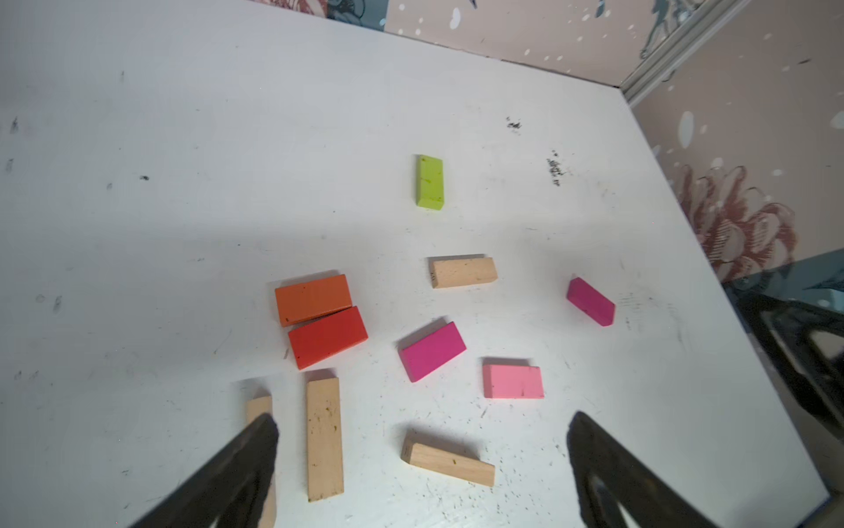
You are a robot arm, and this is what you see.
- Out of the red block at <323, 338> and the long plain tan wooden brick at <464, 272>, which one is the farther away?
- The long plain tan wooden brick.
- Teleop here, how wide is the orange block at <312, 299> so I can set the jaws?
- 3.0 centimetres.
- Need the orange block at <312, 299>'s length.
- 6.0 centimetres.
